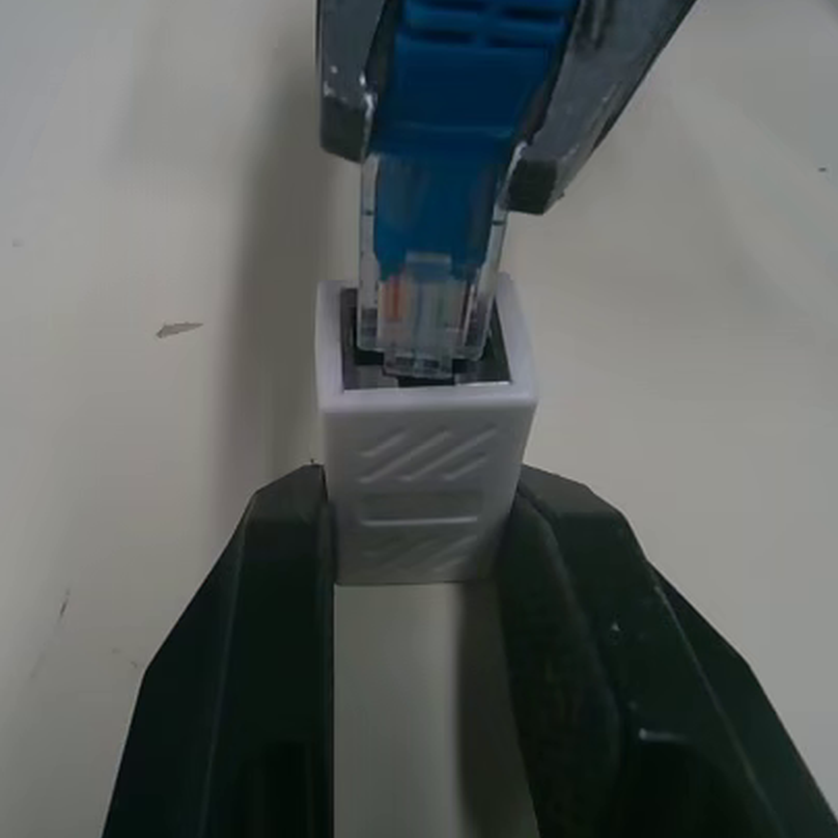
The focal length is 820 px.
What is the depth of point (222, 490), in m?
0.115
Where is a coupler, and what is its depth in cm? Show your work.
Position in the image: (424, 480)
Opposite edges: (322, 435), (530, 426)
Apparent size = √((530 − 322)² + (435 − 426)²) = 208 px
Physical size ≈ 2.0 cm
Distance from the camera = focal length × physical size / apparent size = 820 × 2.0 / 208 = 7.9 cm
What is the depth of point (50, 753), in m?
0.093
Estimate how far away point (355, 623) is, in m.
0.099
